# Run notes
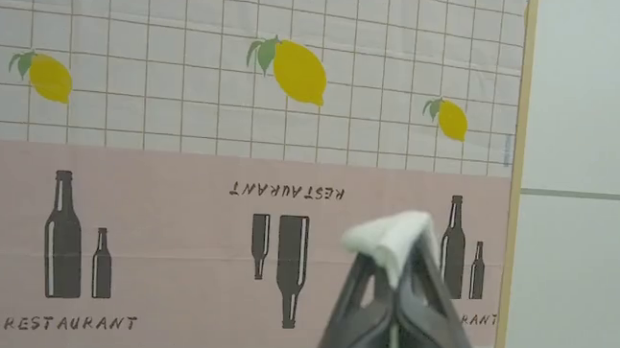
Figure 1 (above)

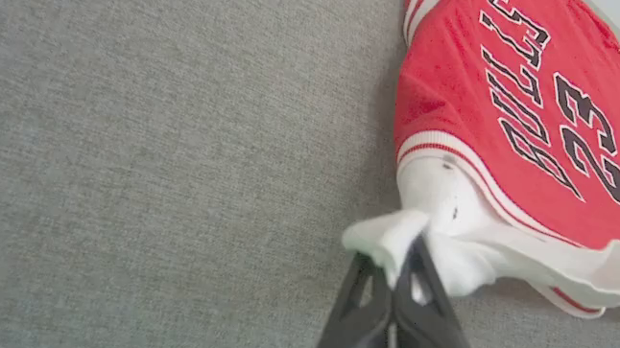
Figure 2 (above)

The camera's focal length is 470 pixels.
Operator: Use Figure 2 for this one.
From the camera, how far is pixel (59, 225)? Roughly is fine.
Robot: approximately 6 in
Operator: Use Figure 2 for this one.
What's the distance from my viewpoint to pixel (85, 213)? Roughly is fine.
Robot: approximately 6 in
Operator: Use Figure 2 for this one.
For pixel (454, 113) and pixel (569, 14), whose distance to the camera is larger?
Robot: pixel (569, 14)
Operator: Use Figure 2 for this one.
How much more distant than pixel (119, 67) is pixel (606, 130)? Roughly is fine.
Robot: approximately 7 in
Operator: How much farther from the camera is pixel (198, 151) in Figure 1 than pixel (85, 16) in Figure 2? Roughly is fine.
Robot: 21 in
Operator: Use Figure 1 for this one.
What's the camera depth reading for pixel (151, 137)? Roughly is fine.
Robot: approximately 27 in
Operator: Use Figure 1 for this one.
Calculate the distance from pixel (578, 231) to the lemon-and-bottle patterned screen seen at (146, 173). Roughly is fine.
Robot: approximately 35 in
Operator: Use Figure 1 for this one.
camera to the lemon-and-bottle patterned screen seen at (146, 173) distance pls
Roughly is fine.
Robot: approximately 27 in
